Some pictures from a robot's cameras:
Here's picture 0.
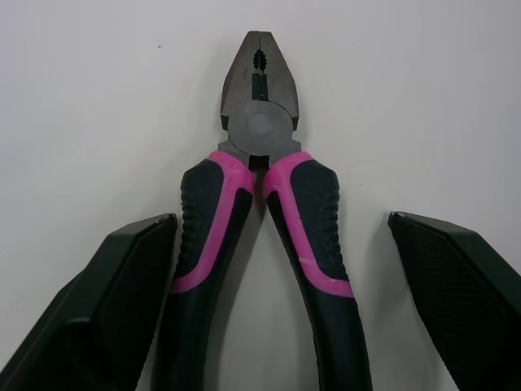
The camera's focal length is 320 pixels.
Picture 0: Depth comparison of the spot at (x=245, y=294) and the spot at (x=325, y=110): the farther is the spot at (x=325, y=110).
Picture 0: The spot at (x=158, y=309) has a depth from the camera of 8.3 centimeters.
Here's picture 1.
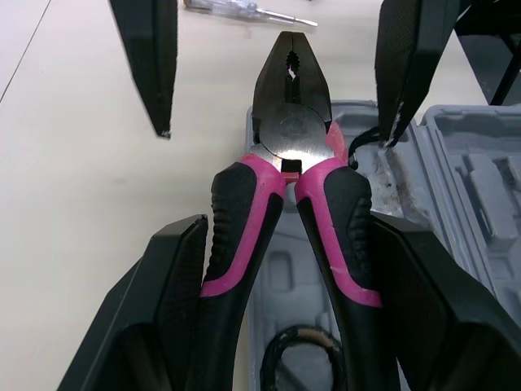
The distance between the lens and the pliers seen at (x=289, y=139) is 9.5 centimeters.
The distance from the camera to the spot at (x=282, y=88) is 10.2 centimeters.
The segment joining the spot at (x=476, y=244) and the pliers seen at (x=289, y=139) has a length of 16.2 centimeters.
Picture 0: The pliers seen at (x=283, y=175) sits 9.0 centimeters from the camera.
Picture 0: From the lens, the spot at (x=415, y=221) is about 8.7 centimeters away.
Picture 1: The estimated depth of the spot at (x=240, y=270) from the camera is 7.6 centimeters.
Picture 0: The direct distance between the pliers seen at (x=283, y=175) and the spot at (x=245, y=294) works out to 4.0 centimeters.
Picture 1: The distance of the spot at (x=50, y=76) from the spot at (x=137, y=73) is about 24.8 centimeters.
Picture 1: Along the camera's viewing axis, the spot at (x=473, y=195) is 21.0 centimeters out.
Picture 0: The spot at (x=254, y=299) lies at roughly 10.0 centimeters from the camera.
